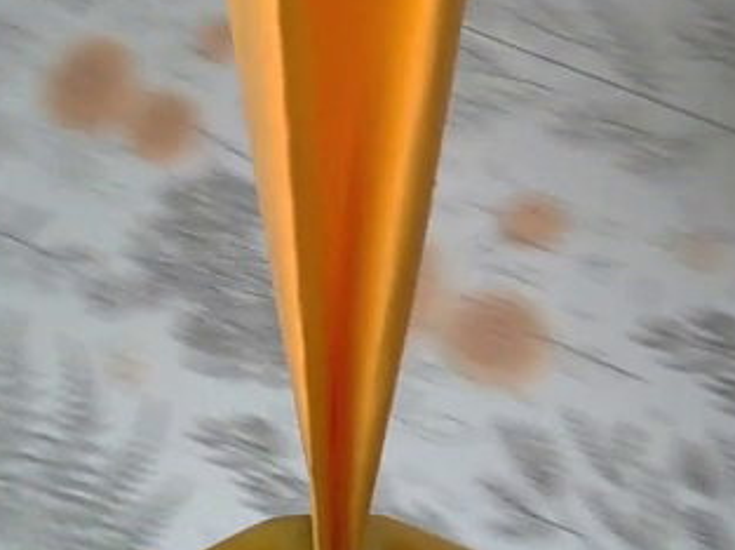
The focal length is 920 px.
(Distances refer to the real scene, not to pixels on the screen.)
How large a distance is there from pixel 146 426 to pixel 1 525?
0.07 meters

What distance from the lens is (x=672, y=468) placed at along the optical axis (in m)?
0.26

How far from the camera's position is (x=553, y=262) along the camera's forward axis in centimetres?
28.4

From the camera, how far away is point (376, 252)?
0.239 ft

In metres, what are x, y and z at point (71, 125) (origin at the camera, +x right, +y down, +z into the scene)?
(-0.117, -0.059, 0.353)

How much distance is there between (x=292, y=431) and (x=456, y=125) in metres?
0.11

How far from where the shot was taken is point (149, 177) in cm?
33.6

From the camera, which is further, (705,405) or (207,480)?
(207,480)

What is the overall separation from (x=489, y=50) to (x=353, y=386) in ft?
0.83

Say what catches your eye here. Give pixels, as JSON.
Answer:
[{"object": "paper plane", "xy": [346, 3]}]

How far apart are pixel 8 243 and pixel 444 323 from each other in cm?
17.5

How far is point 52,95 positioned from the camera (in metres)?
0.36

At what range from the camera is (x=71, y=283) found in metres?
0.34

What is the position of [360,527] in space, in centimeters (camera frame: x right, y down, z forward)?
(-0.1, 2.0, 7.4)

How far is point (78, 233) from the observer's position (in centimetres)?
33.9

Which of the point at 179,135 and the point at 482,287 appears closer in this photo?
the point at 482,287

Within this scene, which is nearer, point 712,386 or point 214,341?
point 712,386

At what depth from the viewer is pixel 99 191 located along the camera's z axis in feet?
1.12
